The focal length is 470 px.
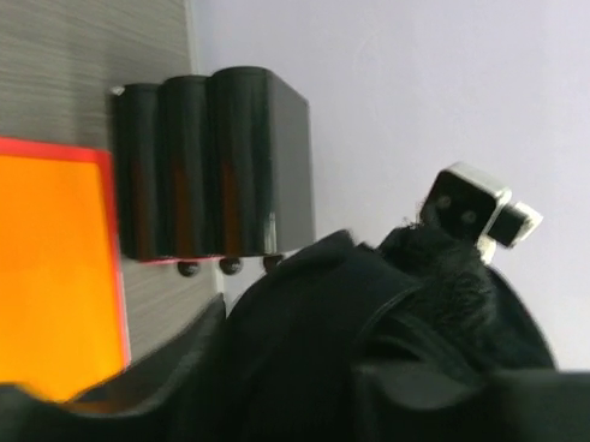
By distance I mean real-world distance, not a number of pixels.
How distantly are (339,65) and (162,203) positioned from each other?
39.3 centimetres

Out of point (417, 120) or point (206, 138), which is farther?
point (417, 120)

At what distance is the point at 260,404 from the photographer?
114 millimetres

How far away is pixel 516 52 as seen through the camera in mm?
678

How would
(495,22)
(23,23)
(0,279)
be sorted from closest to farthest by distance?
(0,279) → (23,23) → (495,22)

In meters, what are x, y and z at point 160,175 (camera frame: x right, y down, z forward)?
(-0.145, -0.048, 0.509)

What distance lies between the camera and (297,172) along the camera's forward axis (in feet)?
1.835

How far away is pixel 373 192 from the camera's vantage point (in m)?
0.762

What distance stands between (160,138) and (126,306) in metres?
0.190

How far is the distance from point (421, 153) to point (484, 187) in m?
0.464

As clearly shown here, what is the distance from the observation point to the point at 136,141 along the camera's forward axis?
0.508 meters

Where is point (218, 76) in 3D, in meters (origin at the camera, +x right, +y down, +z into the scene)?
(-0.077, -0.146, 0.481)

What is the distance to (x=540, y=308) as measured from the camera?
705mm

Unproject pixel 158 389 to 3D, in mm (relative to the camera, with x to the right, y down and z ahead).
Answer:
(-22, 27, 74)

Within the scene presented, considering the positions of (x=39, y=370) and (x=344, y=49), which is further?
(x=344, y=49)

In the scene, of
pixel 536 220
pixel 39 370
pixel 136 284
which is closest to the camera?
pixel 536 220

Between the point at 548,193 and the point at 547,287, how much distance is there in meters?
0.140

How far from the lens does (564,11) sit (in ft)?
2.148

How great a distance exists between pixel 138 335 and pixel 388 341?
19.45 inches

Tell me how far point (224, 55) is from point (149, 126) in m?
0.349

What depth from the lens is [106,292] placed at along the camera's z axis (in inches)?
18.57

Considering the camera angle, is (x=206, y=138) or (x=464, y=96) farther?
(x=464, y=96)

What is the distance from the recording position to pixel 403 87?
2.387 feet
